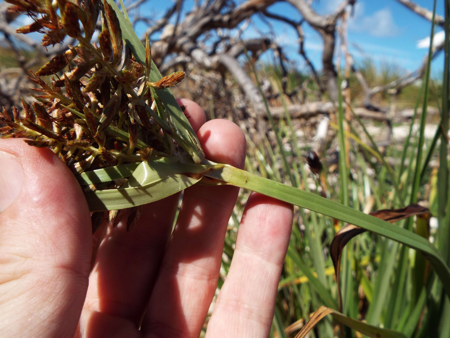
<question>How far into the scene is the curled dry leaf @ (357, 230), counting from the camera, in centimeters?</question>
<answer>Approximately 19.1cm.</answer>
